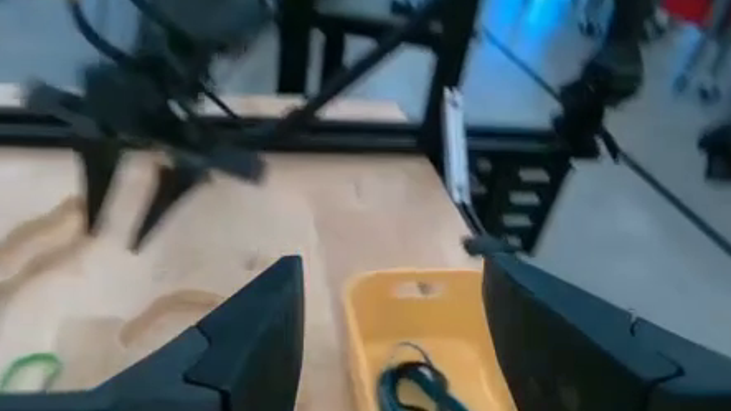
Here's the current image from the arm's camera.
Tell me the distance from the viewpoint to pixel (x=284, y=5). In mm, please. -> 1108
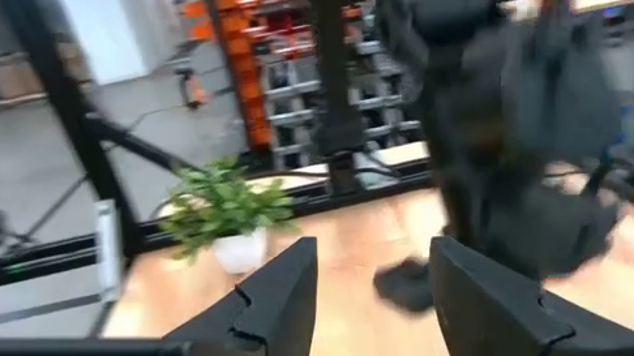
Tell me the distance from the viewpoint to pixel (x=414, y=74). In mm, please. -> 256
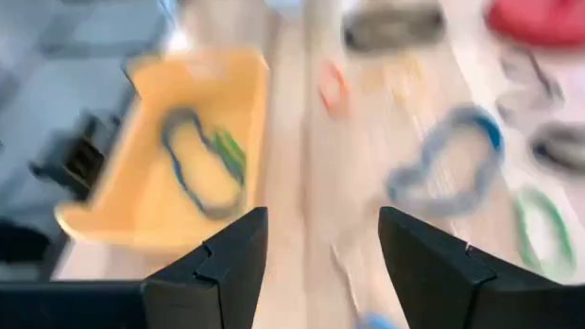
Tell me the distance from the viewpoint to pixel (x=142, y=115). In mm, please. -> 319
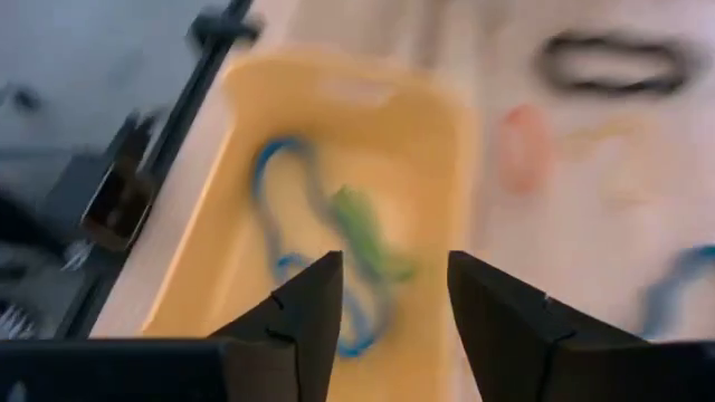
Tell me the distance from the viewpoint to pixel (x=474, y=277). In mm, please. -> 86
